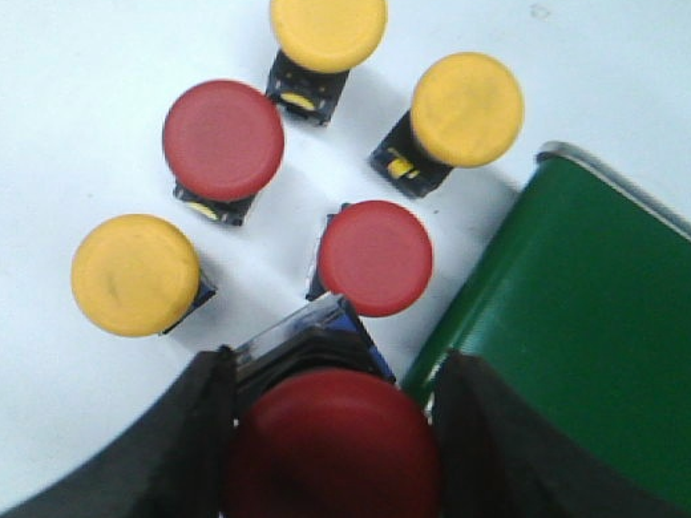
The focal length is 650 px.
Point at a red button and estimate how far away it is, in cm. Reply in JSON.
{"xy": [223, 137], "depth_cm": 20.5}
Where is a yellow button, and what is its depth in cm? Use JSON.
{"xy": [136, 264], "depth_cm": 20.2}
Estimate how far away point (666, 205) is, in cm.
30.3
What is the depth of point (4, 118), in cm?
26.9
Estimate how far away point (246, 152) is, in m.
0.20
